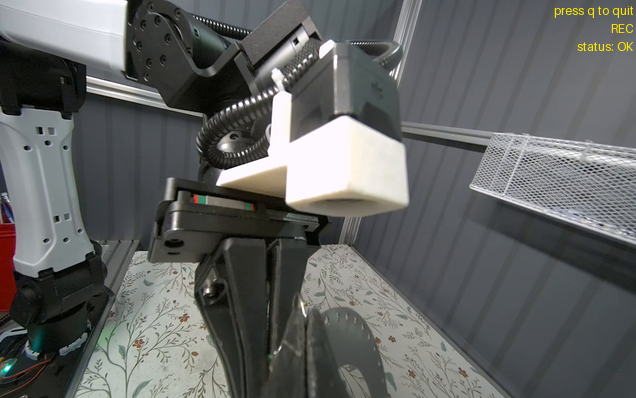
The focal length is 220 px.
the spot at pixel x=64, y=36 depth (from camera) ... 18.4cm
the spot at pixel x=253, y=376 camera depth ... 9.7cm
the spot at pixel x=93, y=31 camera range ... 17.7cm
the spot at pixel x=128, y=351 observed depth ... 36.9cm
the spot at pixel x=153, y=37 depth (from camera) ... 16.1cm
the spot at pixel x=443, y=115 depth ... 64.1cm
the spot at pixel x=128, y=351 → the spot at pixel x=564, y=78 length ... 91.3cm
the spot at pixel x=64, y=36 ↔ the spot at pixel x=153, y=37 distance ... 9.3cm
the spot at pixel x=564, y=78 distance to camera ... 42.8cm
